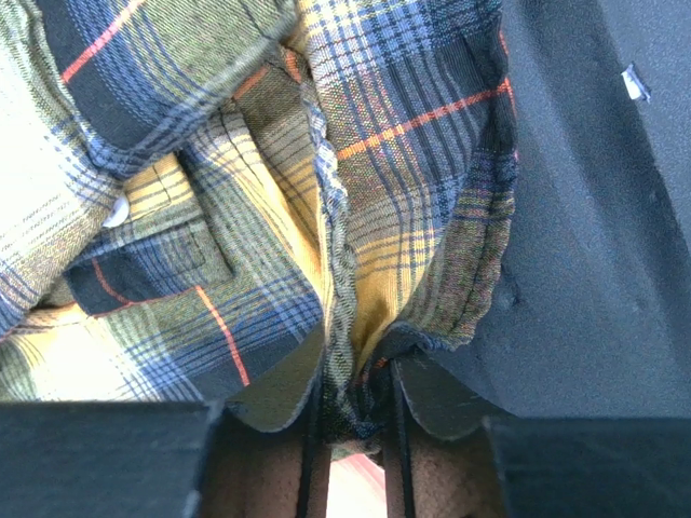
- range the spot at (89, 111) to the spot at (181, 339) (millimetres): 74
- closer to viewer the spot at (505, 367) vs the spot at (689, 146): spot at (689, 146)
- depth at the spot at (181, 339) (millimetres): 154
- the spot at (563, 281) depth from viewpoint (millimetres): 123
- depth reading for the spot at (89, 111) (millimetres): 116
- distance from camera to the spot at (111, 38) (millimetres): 109
